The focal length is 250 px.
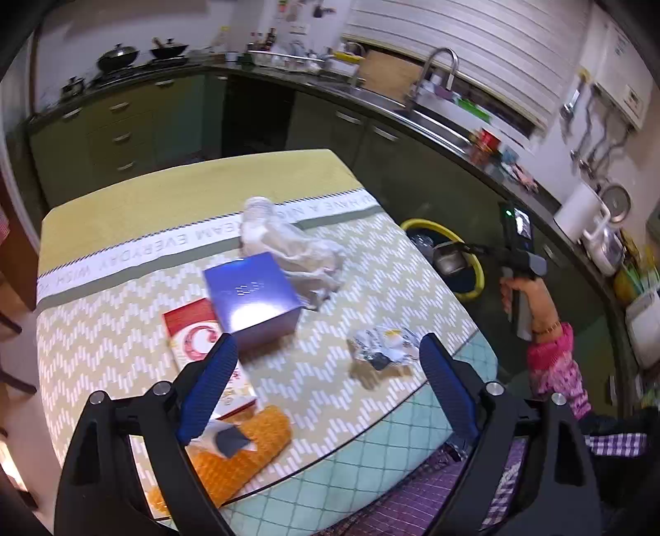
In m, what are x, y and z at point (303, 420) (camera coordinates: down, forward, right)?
(0.145, 0.214, -0.024)

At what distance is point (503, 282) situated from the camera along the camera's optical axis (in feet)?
1.136

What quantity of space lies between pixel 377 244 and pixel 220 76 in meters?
1.590

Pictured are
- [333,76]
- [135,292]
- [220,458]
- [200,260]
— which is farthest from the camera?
[333,76]

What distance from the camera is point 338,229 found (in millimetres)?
406

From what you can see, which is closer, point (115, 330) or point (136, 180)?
point (115, 330)

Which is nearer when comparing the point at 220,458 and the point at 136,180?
the point at 220,458

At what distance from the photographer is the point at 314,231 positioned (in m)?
0.389

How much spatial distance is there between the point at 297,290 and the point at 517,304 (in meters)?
0.338

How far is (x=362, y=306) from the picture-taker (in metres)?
0.320

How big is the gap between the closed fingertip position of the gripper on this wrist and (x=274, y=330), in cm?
12.6

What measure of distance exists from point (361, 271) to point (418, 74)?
138.5cm

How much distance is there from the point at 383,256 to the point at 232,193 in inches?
10.62

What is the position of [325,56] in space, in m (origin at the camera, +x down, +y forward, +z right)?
(-1.391, 1.213, -0.017)

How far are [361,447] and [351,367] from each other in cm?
9.1

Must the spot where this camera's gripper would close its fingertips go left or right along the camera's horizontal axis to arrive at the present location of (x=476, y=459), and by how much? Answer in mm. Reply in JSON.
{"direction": "right", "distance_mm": 40}

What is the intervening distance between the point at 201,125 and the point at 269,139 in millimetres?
762

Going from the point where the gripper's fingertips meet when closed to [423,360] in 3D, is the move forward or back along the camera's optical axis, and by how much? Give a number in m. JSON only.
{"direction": "back", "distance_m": 0.022}

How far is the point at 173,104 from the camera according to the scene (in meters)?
1.176

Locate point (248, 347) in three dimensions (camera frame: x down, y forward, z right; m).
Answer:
(0.078, 0.238, -0.079)

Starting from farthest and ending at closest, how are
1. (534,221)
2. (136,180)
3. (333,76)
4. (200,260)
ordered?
(333,76), (534,221), (136,180), (200,260)

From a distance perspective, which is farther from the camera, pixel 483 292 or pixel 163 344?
pixel 483 292

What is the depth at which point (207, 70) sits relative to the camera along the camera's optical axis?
3.842 ft

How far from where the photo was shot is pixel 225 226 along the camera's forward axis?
1.143 feet

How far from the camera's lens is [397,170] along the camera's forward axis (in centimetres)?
92.7

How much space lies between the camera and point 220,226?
0.347m

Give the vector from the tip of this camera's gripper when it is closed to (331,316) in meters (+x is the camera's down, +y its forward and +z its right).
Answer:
(0.020, 0.170, 0.005)
